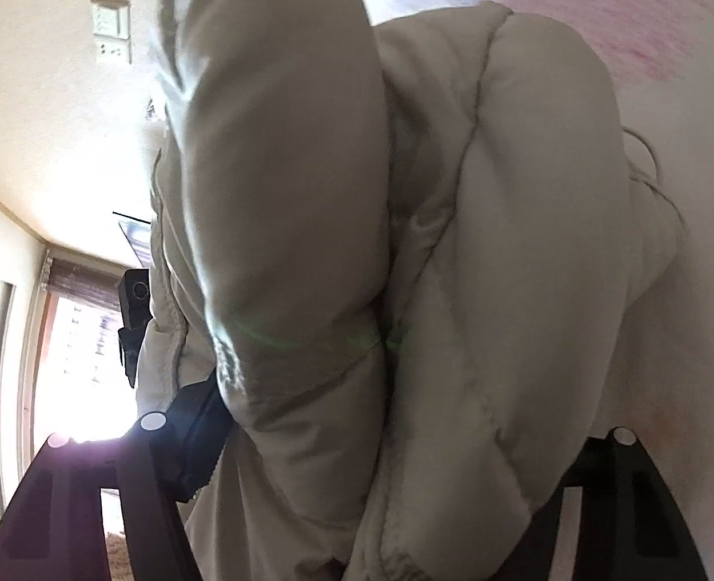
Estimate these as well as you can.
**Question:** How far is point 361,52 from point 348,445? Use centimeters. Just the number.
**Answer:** 8.7

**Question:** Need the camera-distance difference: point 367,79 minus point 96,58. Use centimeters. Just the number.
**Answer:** -39.2

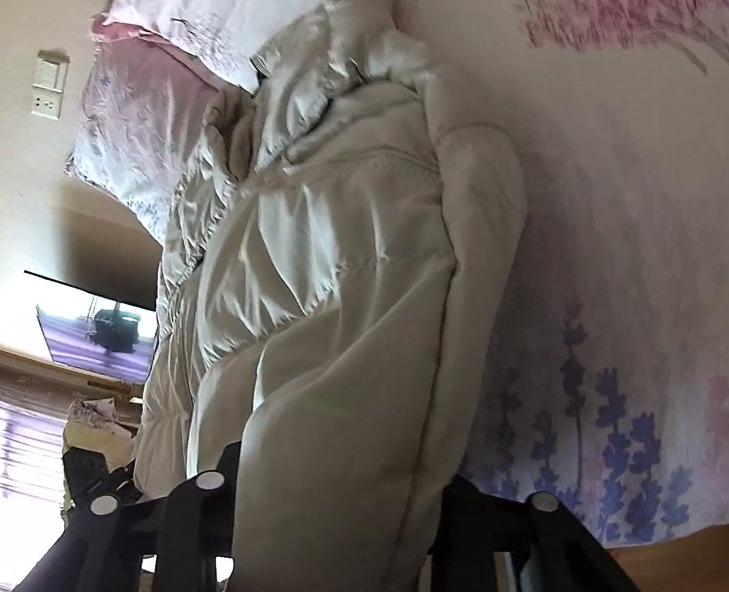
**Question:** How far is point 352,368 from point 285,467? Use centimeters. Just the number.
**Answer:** 2.7

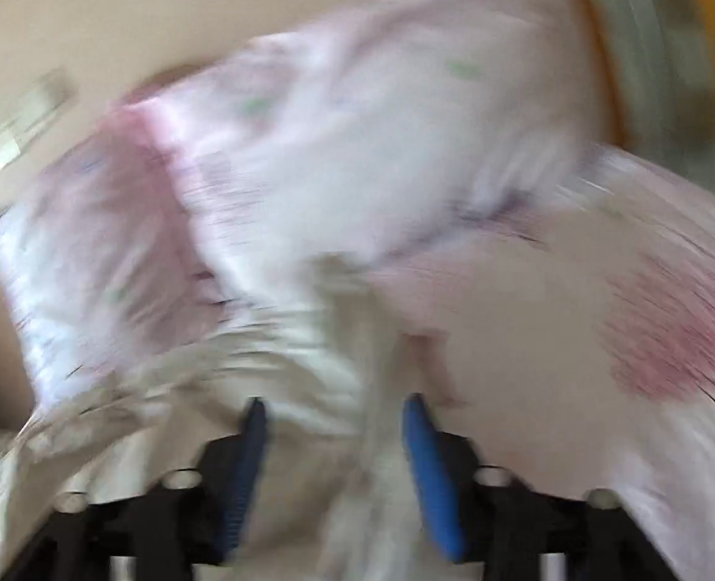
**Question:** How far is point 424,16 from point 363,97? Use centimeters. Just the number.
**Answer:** 12.5

